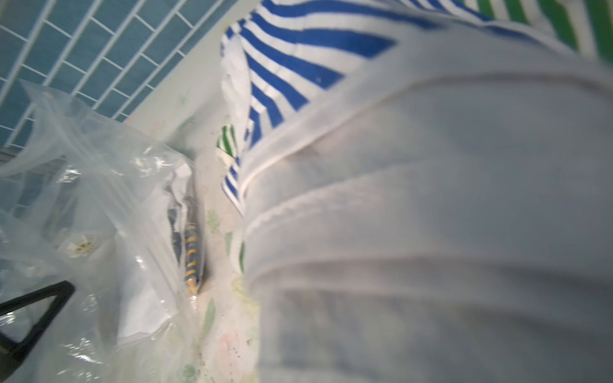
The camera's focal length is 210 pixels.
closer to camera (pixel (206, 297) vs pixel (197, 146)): pixel (206, 297)
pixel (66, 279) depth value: 10.1 in
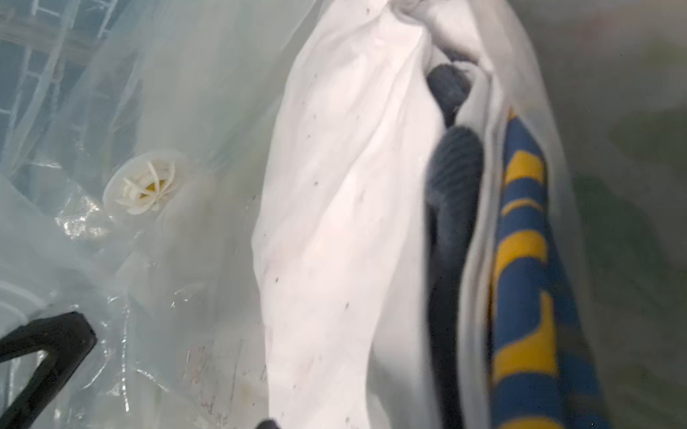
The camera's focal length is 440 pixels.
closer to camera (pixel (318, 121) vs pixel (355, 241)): pixel (355, 241)
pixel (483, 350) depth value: 3.4 in
